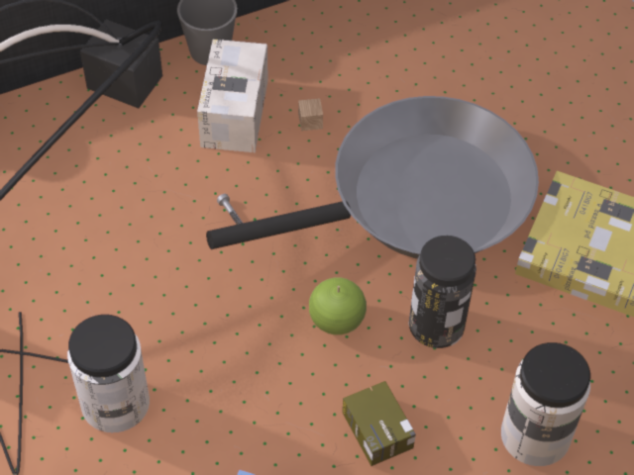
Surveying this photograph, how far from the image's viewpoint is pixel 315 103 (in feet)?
5.50

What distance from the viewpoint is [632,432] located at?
4.756ft

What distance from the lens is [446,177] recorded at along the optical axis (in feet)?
5.39

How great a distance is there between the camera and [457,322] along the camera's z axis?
4.801 ft

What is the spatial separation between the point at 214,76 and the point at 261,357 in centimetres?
36.6

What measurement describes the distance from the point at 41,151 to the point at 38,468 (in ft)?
1.10

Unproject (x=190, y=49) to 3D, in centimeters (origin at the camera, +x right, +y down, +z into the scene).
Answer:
(-16.2, -24.1, 173.6)

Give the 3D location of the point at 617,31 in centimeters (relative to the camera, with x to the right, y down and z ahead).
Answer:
(39.9, -27.4, 179.4)

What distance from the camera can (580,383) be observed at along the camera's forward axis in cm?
132.2

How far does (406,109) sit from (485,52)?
17.4 centimetres

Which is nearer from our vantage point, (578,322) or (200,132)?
(578,322)

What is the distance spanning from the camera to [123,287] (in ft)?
5.08

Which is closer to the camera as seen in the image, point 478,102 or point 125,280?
point 125,280

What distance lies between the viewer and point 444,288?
4.616 ft

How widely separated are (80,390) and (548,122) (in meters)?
0.69

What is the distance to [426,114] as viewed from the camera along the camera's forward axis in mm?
1670

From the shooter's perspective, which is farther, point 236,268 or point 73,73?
point 73,73
